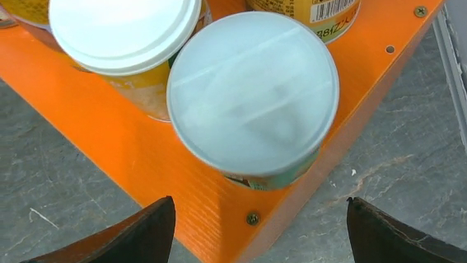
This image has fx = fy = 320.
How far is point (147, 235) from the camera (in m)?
0.12
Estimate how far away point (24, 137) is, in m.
0.60
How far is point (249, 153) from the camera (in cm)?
11.8
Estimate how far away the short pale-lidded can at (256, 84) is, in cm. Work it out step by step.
Real span ≈ 6.6 cm
Edge pixels: (218, 170), (286, 17)
Span in the image = √((286 − 218)² + (170 − 17)²) = 167 px
Distance from the camera = focal length × real span ÷ span in the image = 320 × 6.6 ÷ 167 = 12.6 cm
